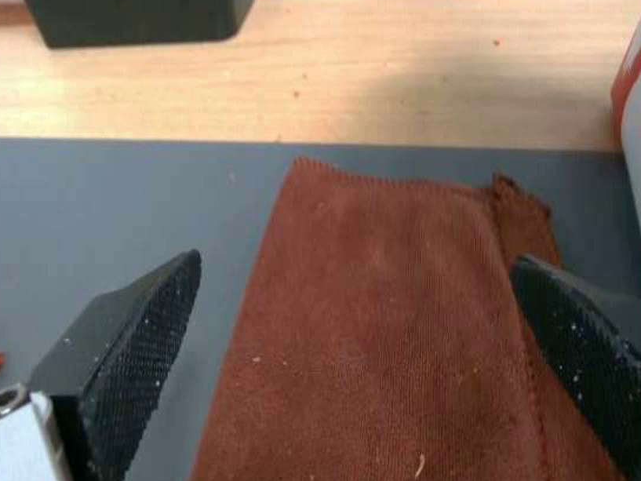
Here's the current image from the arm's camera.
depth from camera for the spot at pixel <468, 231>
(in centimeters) About 20.5 cm
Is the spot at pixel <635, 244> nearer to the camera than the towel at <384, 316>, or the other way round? The towel at <384, 316>
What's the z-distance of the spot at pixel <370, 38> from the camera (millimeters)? About 398 mm
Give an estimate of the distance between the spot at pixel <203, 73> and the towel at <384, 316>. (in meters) About 0.288 m
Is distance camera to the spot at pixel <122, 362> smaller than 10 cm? Yes
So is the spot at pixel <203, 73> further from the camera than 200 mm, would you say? Yes
